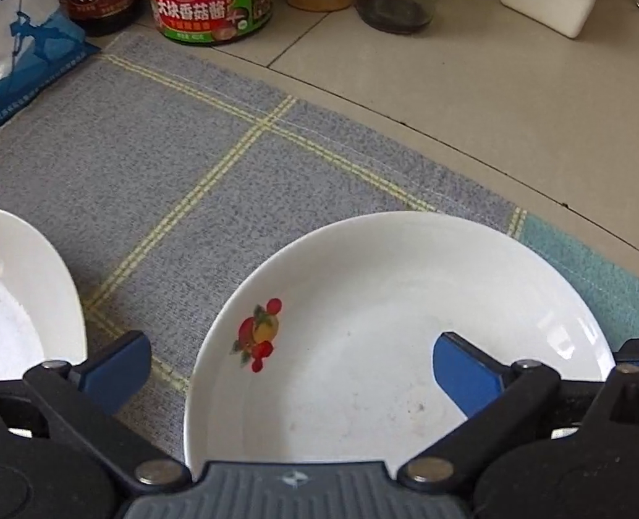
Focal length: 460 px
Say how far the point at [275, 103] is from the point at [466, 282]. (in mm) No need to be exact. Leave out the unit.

160

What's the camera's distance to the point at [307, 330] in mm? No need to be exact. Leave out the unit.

197

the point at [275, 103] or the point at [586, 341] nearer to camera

point at [586, 341]

